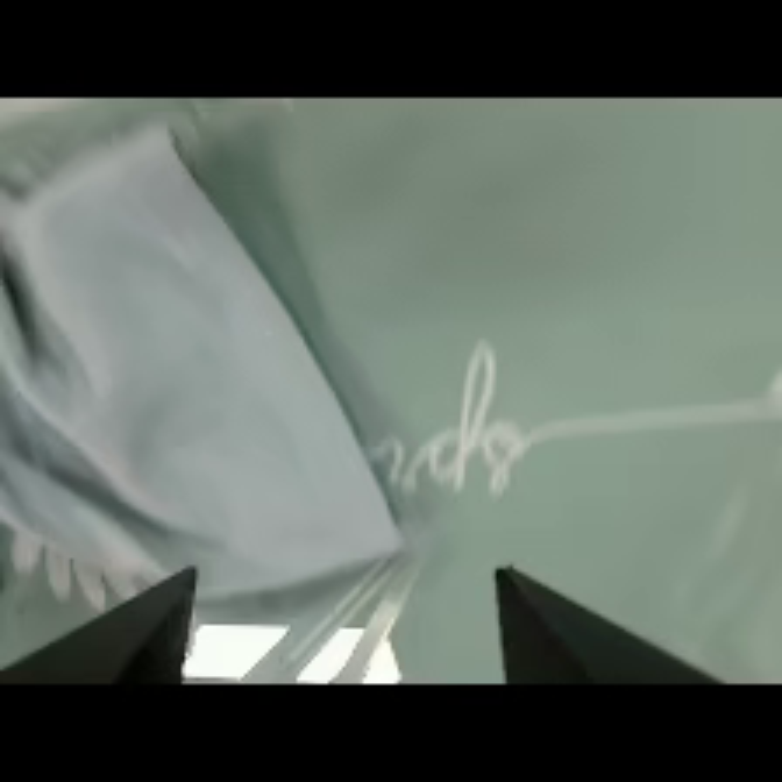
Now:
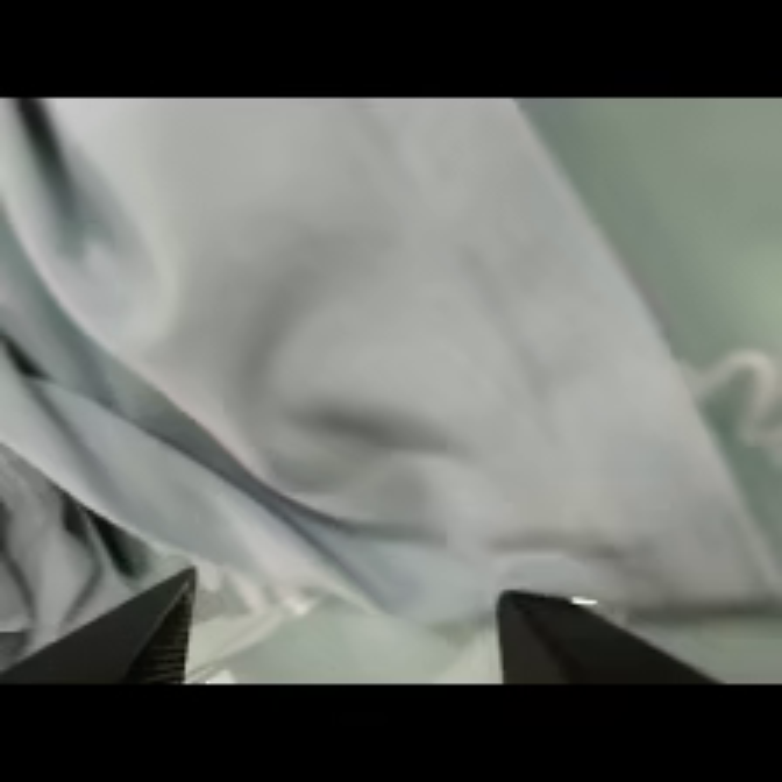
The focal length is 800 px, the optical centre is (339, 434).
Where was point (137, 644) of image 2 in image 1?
on the gripper
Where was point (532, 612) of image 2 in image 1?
on the gripper
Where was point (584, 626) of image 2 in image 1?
on the gripper
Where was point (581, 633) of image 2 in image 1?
on the gripper
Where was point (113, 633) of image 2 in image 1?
on the gripper
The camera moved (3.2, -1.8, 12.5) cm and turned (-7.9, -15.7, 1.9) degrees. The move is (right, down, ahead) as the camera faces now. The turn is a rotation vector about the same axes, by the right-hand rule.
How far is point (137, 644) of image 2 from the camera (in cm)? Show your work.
Same point in image 1: it moves with the camera, so can't triangulate
Depth by eye ≈ 15.2 cm
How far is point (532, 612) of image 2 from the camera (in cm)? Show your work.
Same point in image 1: it moves with the camera, so can't triangulate
Depth by eye ≈ 16.9 cm
